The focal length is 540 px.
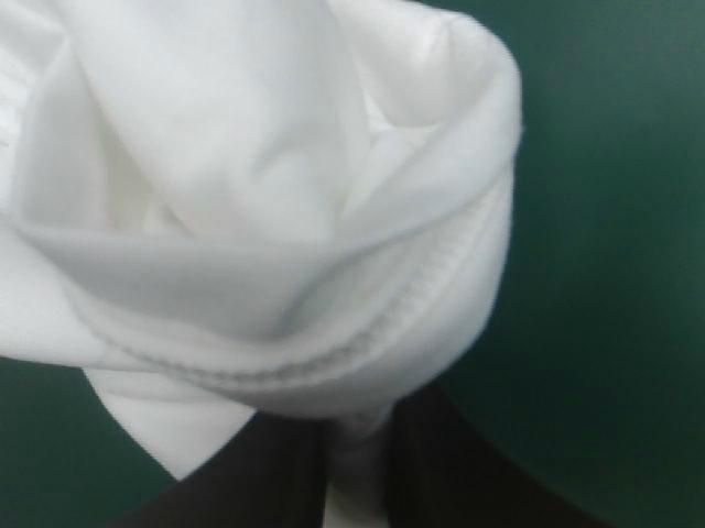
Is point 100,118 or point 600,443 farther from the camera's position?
point 100,118

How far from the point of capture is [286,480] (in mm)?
69

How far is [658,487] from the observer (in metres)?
0.111

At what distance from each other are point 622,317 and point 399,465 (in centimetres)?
5.4

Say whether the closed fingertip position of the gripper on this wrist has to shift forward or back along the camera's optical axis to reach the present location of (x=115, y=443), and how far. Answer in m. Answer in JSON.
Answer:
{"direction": "forward", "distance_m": 0.063}

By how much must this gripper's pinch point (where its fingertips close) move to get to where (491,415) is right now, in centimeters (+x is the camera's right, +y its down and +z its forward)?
(3.1, 0.8, 0.2)

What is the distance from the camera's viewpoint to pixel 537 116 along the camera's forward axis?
11.1 cm

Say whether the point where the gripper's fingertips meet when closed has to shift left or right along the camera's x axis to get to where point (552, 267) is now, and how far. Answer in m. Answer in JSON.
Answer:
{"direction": "right", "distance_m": 0.040}

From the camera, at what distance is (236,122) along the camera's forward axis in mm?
134

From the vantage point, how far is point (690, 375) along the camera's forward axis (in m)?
0.105

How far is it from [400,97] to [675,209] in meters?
0.060

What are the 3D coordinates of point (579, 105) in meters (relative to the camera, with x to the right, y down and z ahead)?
(0.044, -0.026, 0.106)

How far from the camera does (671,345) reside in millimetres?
106

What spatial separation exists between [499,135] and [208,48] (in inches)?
2.99

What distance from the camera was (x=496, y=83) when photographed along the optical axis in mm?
112

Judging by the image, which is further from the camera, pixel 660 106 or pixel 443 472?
pixel 660 106

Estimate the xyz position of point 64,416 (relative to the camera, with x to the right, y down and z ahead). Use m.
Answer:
(-0.102, 0.063, 0.196)

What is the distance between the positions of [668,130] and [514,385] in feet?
0.199

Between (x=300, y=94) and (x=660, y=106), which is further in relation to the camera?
(x=300, y=94)

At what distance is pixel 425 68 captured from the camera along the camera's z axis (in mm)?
119

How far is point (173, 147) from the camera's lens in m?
0.140

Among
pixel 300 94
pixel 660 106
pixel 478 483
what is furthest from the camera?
pixel 300 94

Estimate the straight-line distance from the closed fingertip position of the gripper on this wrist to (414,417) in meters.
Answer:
0.036

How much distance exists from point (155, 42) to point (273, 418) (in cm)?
10.5

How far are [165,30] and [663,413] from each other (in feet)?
0.475

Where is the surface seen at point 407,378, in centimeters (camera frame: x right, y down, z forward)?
(1.0, 2.5, 9.8)

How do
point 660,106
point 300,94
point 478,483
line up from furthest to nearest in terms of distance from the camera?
point 300,94 → point 660,106 → point 478,483
